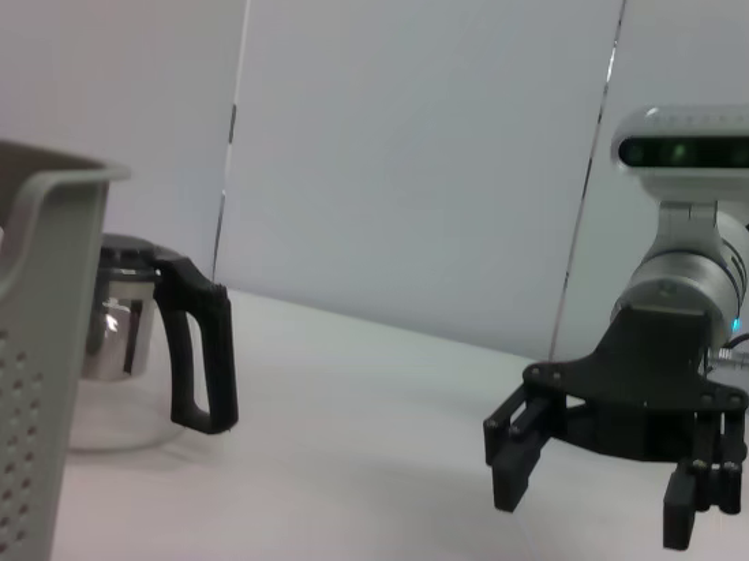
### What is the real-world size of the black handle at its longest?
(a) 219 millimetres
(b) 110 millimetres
b

